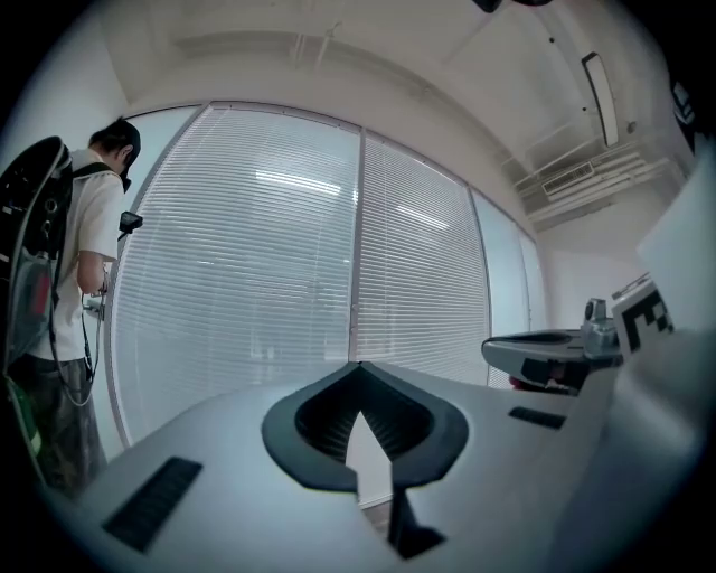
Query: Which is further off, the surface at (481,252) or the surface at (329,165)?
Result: the surface at (481,252)
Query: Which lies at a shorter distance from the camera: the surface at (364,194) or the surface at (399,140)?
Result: the surface at (364,194)
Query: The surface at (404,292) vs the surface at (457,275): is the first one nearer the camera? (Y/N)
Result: Y
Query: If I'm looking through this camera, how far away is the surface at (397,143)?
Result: roughly 1017 millimeters
